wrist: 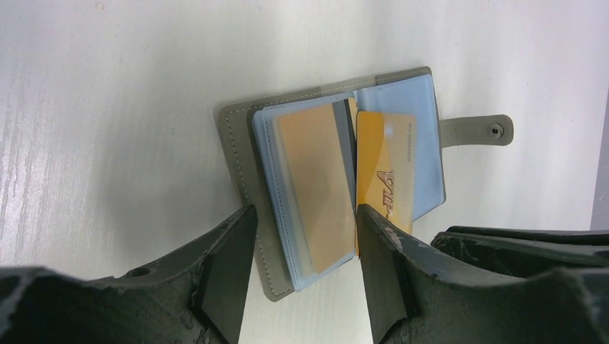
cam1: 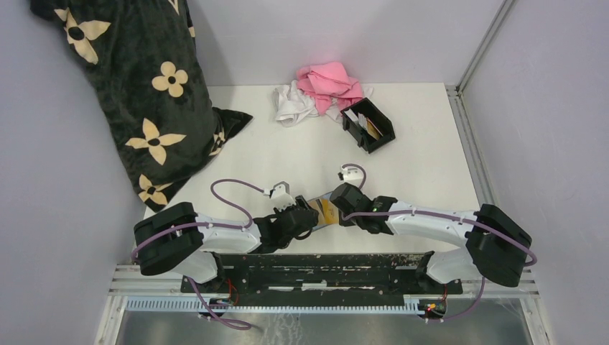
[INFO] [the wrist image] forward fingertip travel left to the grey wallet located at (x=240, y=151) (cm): 2.5
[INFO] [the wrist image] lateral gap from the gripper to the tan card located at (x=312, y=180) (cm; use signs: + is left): -0.4
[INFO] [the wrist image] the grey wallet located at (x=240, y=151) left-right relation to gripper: left
